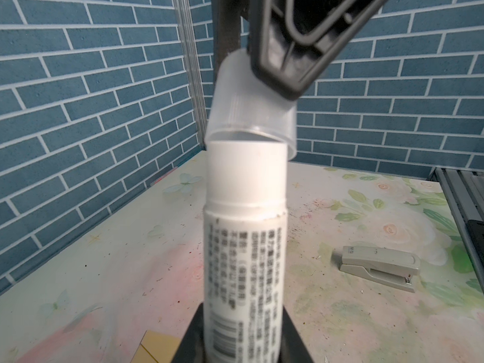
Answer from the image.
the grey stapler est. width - 5.0 centimeters
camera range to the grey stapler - 34.4 centimeters
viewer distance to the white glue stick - 5.9 centimeters
